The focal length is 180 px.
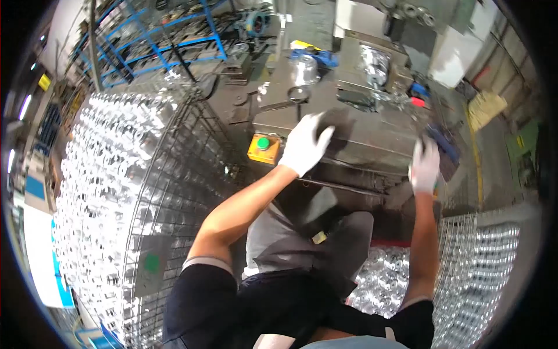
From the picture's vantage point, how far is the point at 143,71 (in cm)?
169.6

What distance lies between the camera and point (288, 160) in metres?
0.371

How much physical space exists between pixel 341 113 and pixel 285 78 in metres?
0.219

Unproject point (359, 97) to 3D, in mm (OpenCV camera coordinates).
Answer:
(664, -537, 1273)

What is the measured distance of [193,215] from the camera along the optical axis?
2.176ft

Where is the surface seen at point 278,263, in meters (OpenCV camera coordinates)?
(0.003, 0.301, 0.477)

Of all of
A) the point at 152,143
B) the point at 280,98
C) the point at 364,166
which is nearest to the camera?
the point at 152,143

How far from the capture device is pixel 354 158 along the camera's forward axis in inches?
21.35

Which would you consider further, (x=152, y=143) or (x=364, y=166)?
(x=364, y=166)

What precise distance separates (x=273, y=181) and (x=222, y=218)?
12.3cm

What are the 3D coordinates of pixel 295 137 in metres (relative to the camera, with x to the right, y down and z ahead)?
(0.039, -0.058, 0.384)

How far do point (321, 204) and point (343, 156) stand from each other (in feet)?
1.985

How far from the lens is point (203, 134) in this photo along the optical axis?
63.5 cm

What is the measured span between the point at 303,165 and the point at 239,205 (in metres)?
0.151

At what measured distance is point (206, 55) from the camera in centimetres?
162.8

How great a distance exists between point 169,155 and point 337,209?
3.111 feet

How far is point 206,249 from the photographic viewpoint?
27.8cm

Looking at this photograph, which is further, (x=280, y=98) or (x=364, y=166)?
(x=364, y=166)

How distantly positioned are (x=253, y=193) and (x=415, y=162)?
1.247 feet

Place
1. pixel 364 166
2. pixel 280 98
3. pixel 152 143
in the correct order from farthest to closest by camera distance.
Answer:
pixel 364 166 > pixel 280 98 > pixel 152 143

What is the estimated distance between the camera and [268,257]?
1.614 feet

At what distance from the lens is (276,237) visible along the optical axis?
56.7 cm
